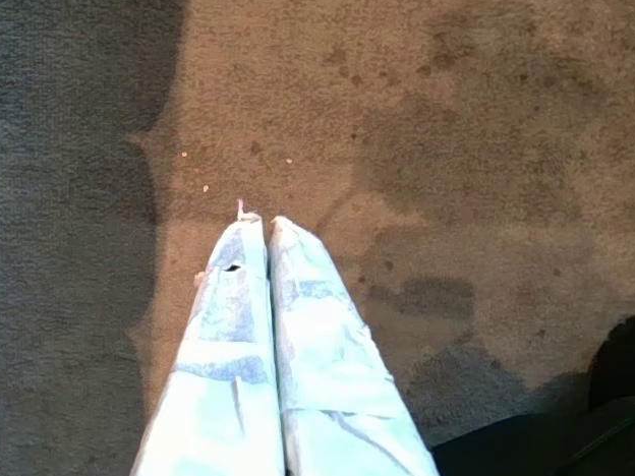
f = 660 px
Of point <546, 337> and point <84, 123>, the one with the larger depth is point <546, 337>.
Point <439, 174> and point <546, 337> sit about 6.5 inches from each other.
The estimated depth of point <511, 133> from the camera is 20.7 inches.
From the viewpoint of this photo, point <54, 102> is 18.6 inches away.
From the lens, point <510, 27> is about 19.9 inches away.
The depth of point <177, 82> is 18.9 inches.
